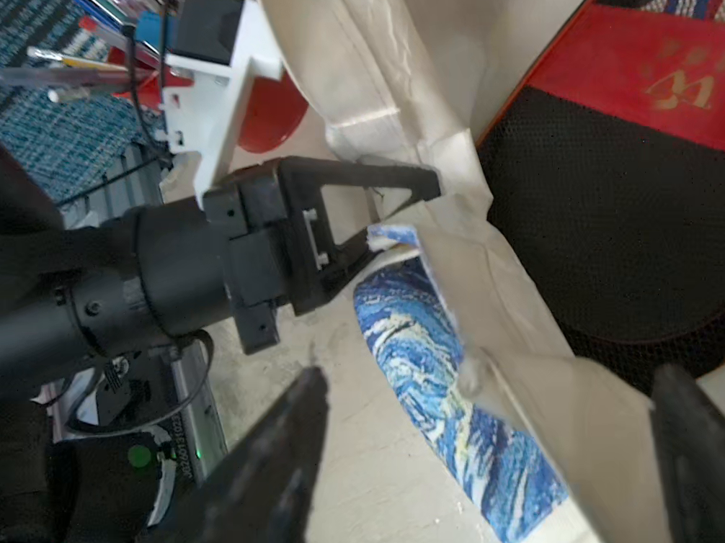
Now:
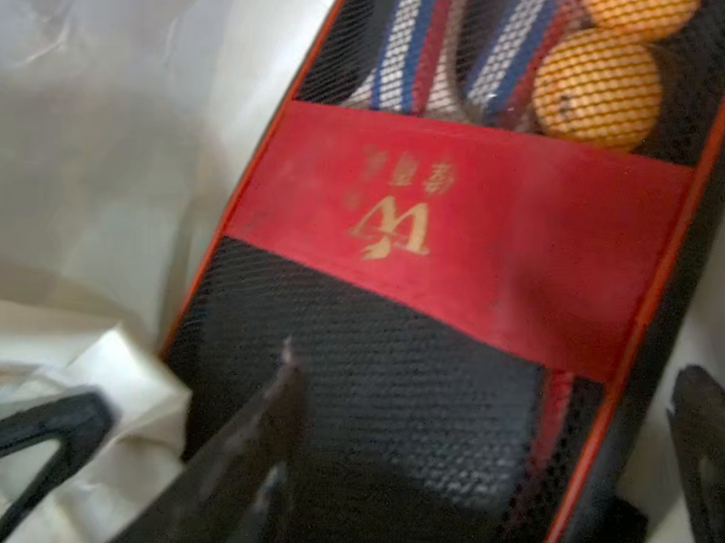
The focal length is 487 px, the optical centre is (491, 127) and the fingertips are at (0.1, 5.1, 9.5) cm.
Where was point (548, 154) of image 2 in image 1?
out of view
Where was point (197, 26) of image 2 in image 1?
out of view
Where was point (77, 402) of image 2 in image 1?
[426, 173]
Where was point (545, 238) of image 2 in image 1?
out of view
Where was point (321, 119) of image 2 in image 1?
[620, 16]
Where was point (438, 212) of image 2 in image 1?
[723, 82]
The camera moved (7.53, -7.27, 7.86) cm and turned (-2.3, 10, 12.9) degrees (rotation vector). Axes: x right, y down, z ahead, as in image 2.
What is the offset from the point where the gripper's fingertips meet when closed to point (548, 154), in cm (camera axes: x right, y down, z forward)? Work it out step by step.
In image 1: out of view, so can't triangulate
Depth ≈ 14.8 cm
Right of the camera = (x − centre x) × depth ÷ focal length = (548 − 491) × 14.8 ÷ 487 = 1.7 cm
Down from the camera = (y − centre y) × depth ÷ focal length = (154 − 127) × 14.8 ÷ 487 = 0.8 cm
Offset = (right, down, depth) − fingertips = (1.7, 0.8, 14.8) − (0.1, 5.1, 9.5) = (1.6, -4.3, 5.3) cm
Between the fingers? no
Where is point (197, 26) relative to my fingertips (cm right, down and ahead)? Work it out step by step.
In image 1: out of view, so can't triangulate
Depth ≈ 20.2 cm
Right of the camera ≈ -12.3 cm
Down from the camera ≈ -3.9 cm
Offset = (right, down, depth) − fingertips = (-12.3, -3.9, 20.2) − (0.1, 5.1, 9.5) = (-12.4, -9.0, 10.7) cm
Between the fingers? no
